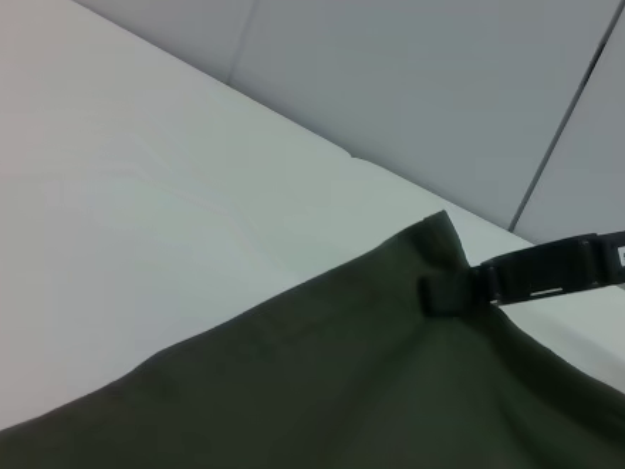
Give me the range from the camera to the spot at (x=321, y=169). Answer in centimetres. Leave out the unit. 80.3
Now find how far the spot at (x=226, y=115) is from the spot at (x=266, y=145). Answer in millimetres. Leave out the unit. 69
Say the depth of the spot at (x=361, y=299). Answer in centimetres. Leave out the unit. 51.0
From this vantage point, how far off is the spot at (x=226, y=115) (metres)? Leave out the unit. 0.853
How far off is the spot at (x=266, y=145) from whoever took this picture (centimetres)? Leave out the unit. 80.9
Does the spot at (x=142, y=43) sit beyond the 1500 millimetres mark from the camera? Nope
